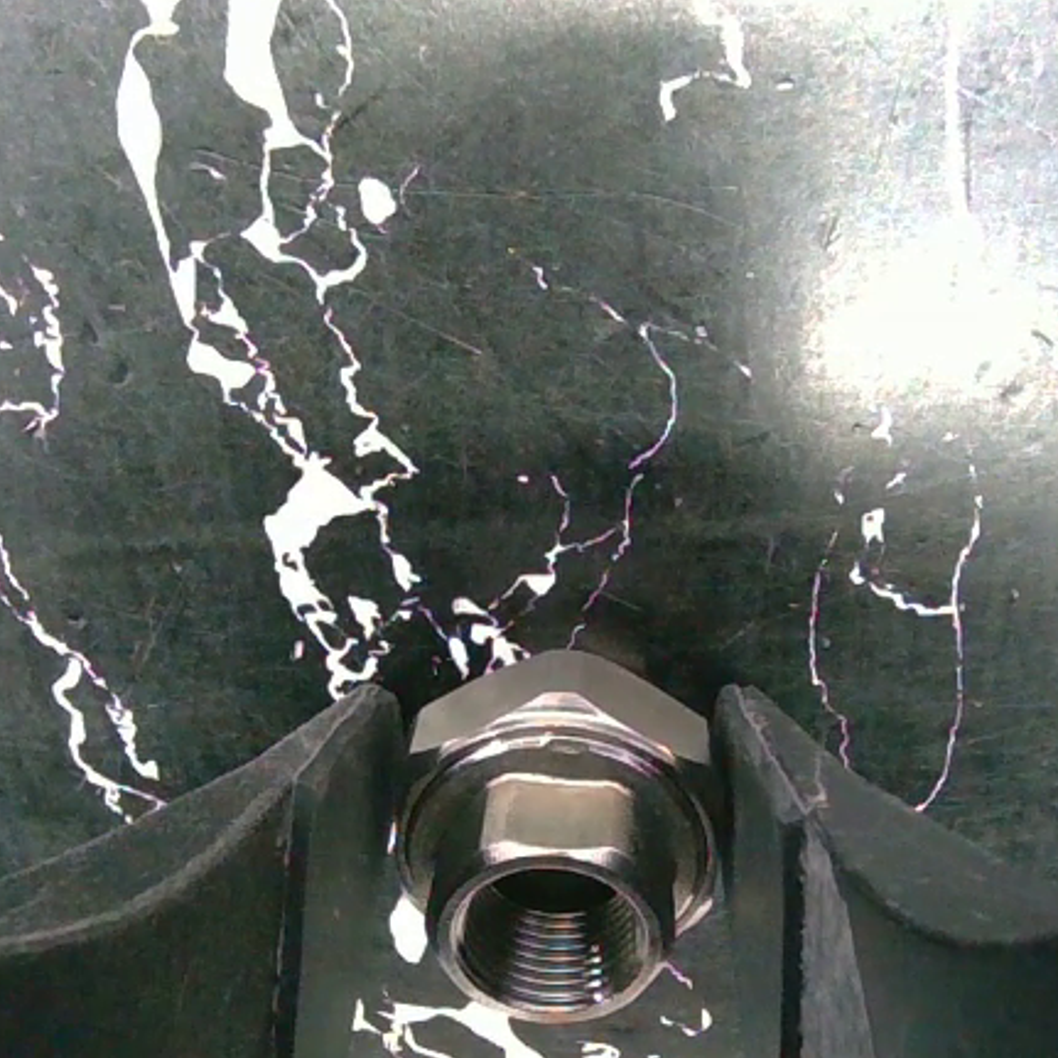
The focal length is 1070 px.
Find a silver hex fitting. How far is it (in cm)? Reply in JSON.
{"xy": [556, 848], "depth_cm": 11.1}
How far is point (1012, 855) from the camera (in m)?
0.163
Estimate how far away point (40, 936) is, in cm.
6.0
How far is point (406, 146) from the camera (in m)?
0.119
